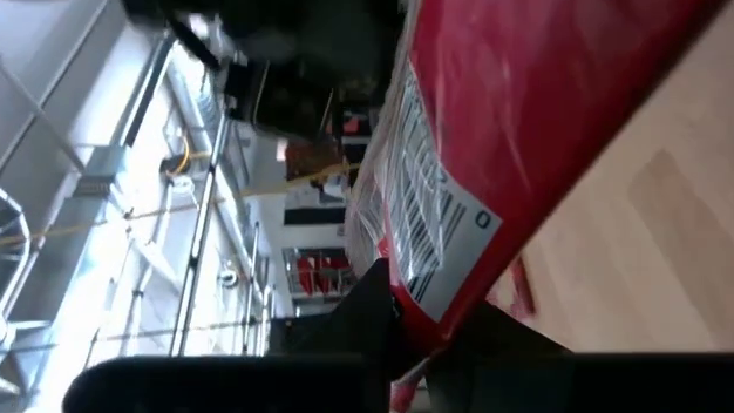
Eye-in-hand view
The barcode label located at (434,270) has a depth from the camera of 0.069m.
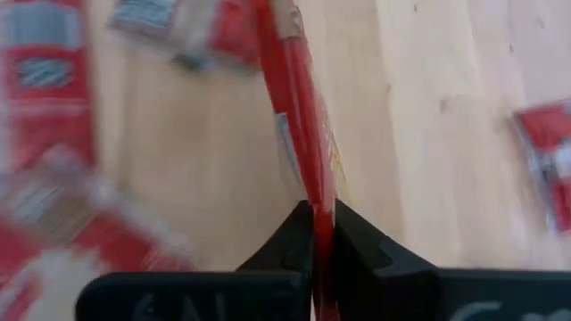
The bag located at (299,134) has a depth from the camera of 0.094m.
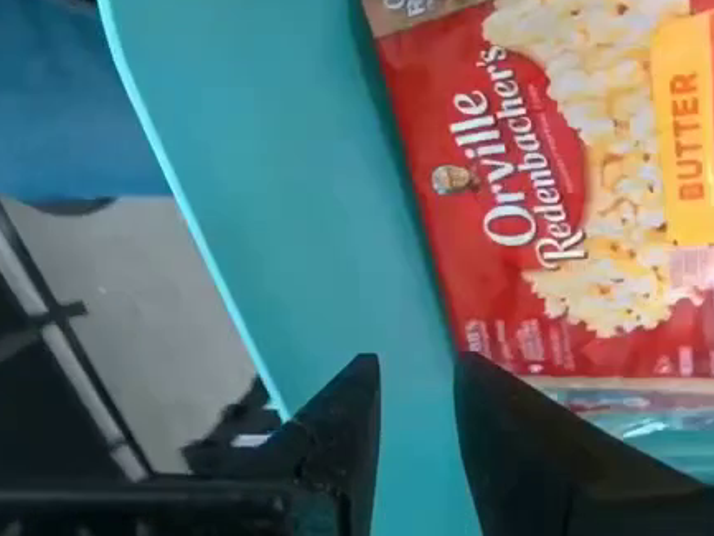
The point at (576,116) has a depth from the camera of 0.137m.
